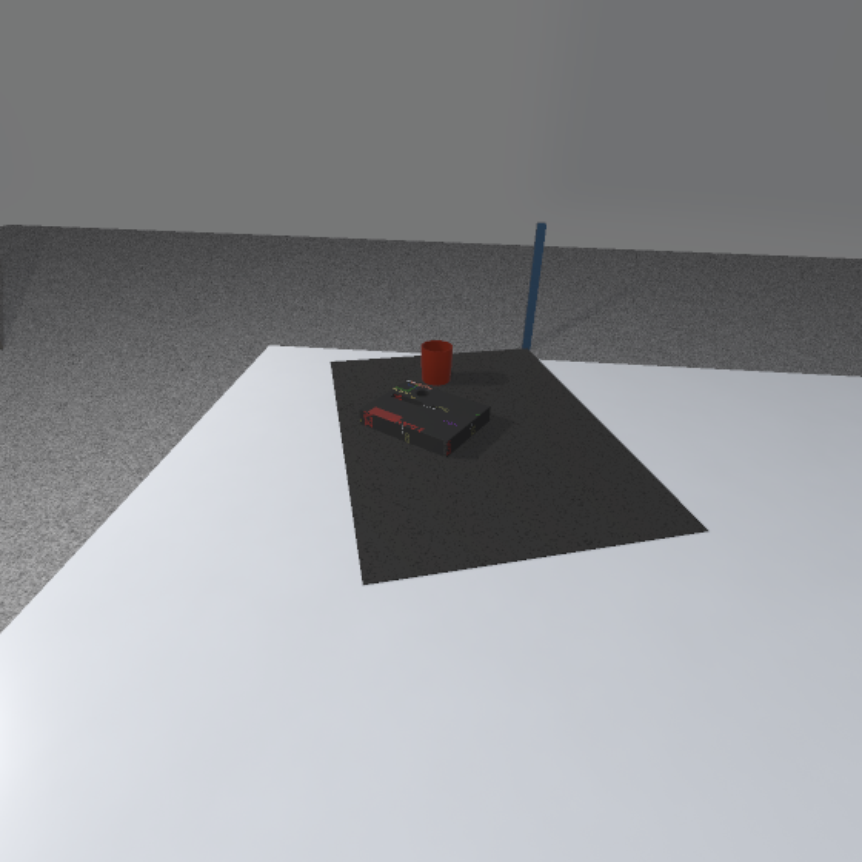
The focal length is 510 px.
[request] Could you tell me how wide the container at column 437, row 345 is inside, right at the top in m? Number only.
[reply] 0.04
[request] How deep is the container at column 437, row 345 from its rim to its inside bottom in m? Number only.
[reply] 0.04
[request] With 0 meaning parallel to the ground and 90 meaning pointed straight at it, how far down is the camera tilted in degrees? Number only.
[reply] 31
